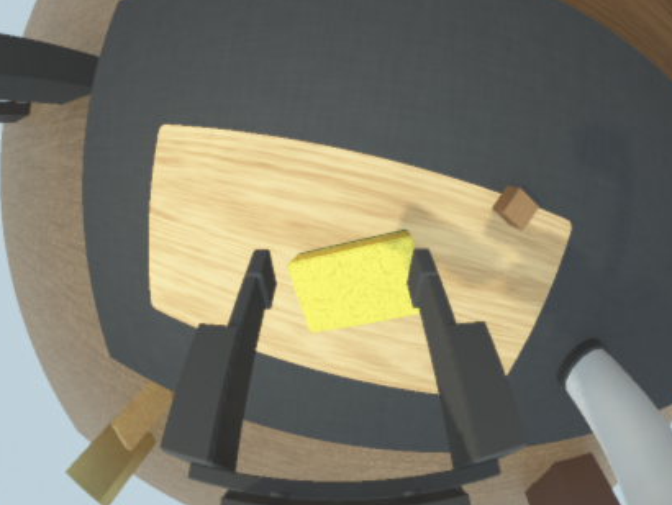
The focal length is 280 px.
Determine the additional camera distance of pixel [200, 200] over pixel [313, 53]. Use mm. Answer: 58 mm
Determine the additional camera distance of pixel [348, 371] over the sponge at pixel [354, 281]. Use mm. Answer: 70 mm
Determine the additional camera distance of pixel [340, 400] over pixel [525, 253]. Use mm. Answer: 84 mm
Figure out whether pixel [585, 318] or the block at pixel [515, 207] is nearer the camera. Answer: the block at pixel [515, 207]
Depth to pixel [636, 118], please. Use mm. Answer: 167 mm
